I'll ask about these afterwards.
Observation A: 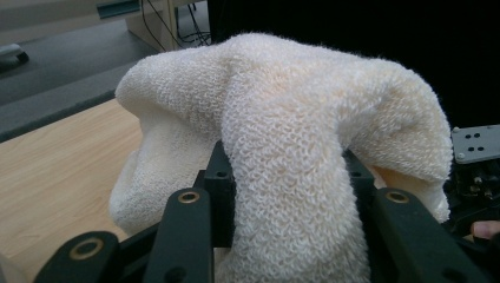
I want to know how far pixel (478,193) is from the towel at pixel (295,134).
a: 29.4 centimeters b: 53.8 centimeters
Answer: a
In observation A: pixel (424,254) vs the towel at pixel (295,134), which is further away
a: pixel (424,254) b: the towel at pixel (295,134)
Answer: b
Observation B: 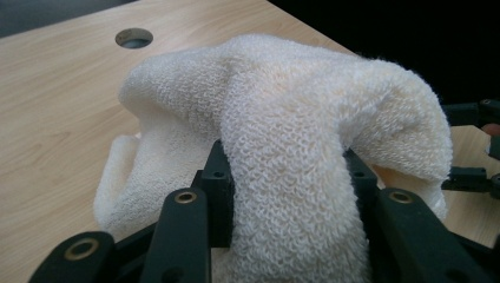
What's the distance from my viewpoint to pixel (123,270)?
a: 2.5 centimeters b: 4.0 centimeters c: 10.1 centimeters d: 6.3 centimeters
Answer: d
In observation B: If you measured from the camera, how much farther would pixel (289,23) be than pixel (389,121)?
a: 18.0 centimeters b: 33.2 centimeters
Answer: b
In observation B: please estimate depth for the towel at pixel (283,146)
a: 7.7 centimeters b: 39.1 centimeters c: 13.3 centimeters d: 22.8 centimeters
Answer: a
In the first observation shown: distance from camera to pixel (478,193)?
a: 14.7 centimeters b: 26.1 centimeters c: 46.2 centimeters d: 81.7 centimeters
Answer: b
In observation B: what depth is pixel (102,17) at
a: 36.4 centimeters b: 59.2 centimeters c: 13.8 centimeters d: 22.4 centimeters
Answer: a
